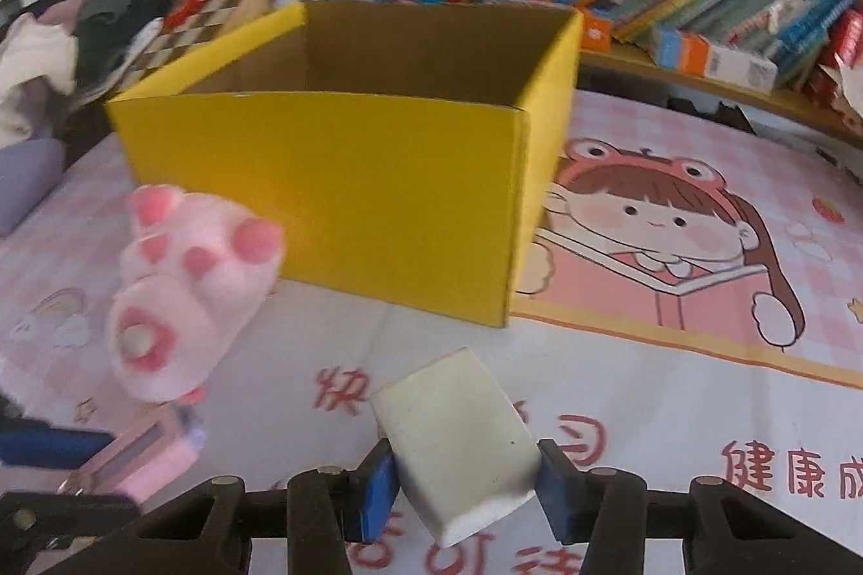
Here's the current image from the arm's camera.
### In this photo, which edge of the white block seen at (467, 454) faces toward the pink plush pig: left or right?
left

### If the pink plush pig were nudged toward the picture's centre line, which way would it travel, left or right?
right

### If the items were numbered upward starting from the bottom of the picture, which of the pink plush pig or the white block seen at (467, 454) gets the larger number?
the pink plush pig

